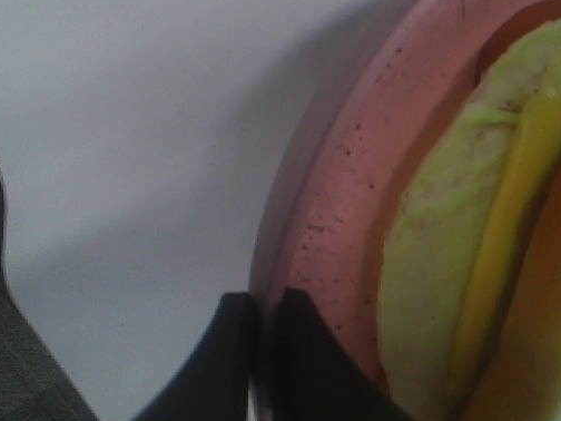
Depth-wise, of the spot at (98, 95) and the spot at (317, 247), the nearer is the spot at (317, 247).
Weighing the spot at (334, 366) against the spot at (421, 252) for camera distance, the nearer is the spot at (334, 366).
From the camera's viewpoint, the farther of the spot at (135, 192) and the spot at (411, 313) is the spot at (135, 192).
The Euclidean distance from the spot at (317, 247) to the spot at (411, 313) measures 2.9 cm.
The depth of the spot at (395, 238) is 14.4 cm.
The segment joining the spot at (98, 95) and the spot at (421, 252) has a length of 14.0 cm.
